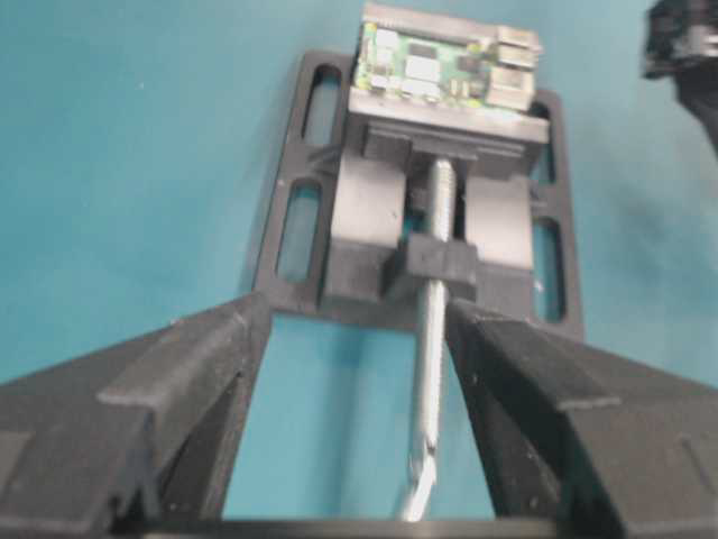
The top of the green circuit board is 66 millimeters above the table.
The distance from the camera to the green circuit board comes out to 390 millimeters.
